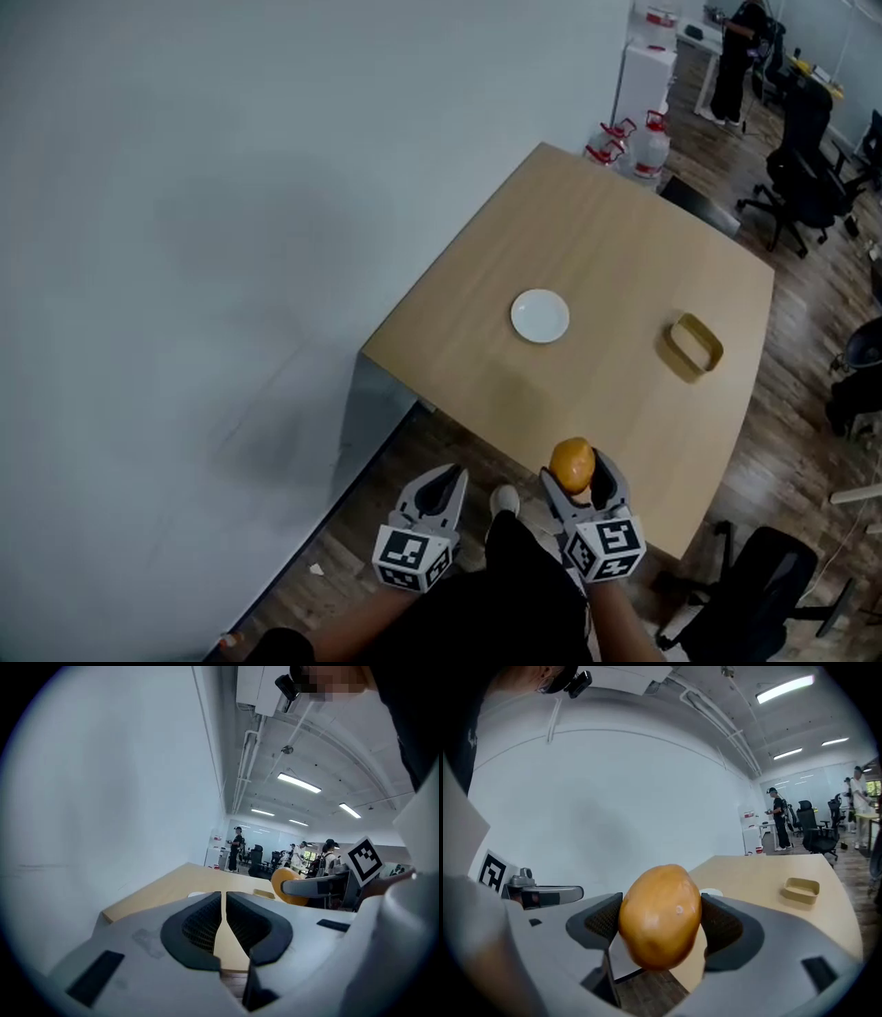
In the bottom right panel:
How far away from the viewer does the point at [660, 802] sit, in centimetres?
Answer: 74.1
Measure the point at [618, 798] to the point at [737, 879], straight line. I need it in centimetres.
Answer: 86.4
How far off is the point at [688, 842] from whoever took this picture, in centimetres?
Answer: 85.8
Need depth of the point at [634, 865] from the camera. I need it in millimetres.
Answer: 611
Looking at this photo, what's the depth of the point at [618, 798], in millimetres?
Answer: 584
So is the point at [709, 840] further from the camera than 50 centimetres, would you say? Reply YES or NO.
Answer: YES
